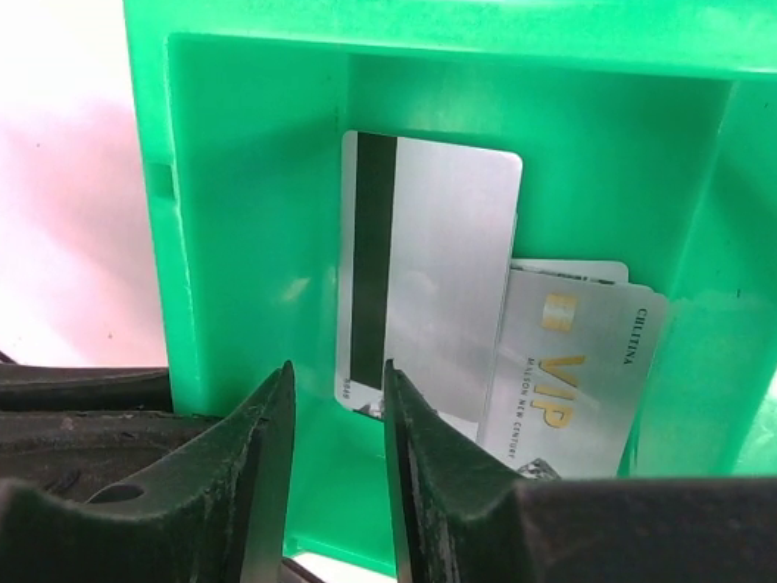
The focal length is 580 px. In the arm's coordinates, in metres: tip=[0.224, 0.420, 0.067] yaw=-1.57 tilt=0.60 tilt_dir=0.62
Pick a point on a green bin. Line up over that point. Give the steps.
Green bin: at (662, 117)
Going straight down, the gripper lands at: (396, 311)
Error right in the image ≈ 0.068 m
Error up in the image ≈ 0.063 m
Image right, in the arm's axes = (cos(yaw), sin(yaw)) = (cos(-1.57), sin(-1.57)) = (0.001, -1.000)
Image up, in the arm's axes = (-sin(yaw), cos(yaw)) = (1.000, 0.001)
Move = error right × image right + error up × image up = 0.068 × (0.001, -1.000) + 0.063 × (1.000, 0.001) = (0.063, -0.068) m
Target = tip + move = (0.224, 0.420) + (0.063, -0.068) = (0.287, 0.352) m
Distance to move = √(0.063² + (-0.068)²) = 0.093 m
Lined up before moving (within 0.02 m)? 0.093 ≥ 0.02, so no
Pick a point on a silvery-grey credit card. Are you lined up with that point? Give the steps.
Silvery-grey credit card: at (427, 206)
Going straight down, the gripper lands at: (396, 311)
Error right in the image ≈ 0.010 m
Error up in the image ≈ 0.036 m
Image right, in the arm's axes = (cos(yaw), sin(yaw)) = (cos(-1.57), sin(-1.57)) = (0.001, -1.000)
Image up, in the arm's axes = (-sin(yaw), cos(yaw)) = (1.000, 0.001)
Move = error right × image right + error up × image up = 0.010 × (0.001, -1.000) + 0.036 × (1.000, 0.001) = (0.036, -0.010) m
Target = tip + move = (0.224, 0.420) + (0.036, -0.010) = (0.260, 0.410) m
Distance to move = √(0.036² + (-0.010)²) = 0.037 m
Lined up (within 0.02 m)? 0.037 ≥ 0.02, so no
